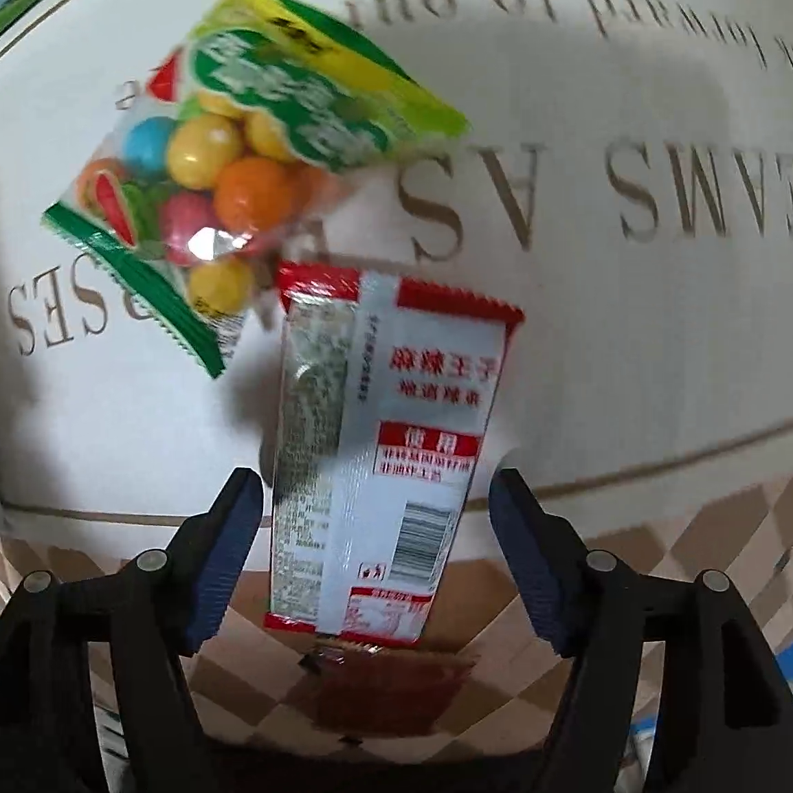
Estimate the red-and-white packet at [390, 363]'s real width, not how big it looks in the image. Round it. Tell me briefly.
Best guess: 6 centimeters.
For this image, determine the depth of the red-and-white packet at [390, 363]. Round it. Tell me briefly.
It's roughly 11 centimeters from the lens.
